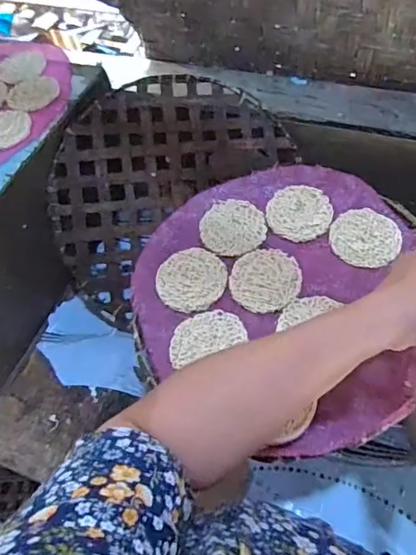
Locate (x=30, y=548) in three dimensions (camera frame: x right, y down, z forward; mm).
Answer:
(-83, 125, 256)

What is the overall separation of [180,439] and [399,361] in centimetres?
24.2

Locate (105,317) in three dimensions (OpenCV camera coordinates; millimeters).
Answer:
(-161, 58, 819)

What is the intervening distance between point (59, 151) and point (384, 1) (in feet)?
1.819

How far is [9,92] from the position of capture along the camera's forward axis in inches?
30.15

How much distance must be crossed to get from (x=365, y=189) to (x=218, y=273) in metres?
0.213

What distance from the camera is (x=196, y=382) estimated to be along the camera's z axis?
1.194ft

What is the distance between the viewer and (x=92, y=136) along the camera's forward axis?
0.726 metres

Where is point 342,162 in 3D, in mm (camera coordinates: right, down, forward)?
(215, -186, 767)

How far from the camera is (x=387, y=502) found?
24.30 inches

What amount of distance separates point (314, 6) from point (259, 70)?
17.5 centimetres

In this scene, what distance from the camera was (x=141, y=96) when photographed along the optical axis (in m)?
0.729

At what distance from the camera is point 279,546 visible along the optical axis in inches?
12.77

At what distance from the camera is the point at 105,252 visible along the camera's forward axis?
2.503ft

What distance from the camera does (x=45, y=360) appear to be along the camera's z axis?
0.782 m

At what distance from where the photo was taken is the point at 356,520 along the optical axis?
61.3 cm

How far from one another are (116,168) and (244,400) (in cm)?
48.2
